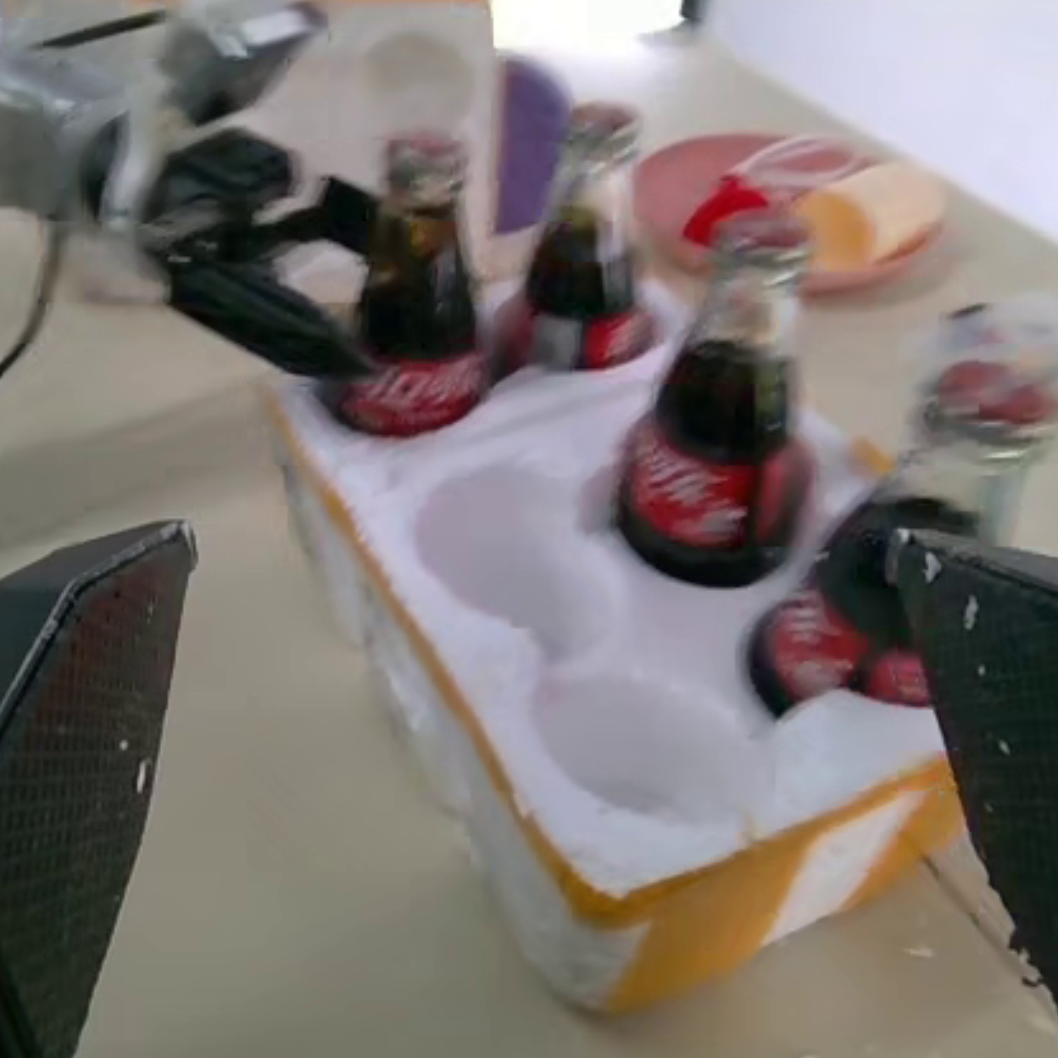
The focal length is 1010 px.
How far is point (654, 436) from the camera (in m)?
0.319
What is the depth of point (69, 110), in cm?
36.5
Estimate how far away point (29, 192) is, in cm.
38.2
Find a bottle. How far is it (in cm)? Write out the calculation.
Position in the image: (718, 474)
Edges: (690, 581), (782, 214)
Size in the image = sqrt((782 - 690)**2 + (581 - 214)**2) = 378 px
Actual size ~ 11.8 cm
Depth = focal length * actual size / size in the image = 1010 * 11.8 / 378 = 31.5 cm
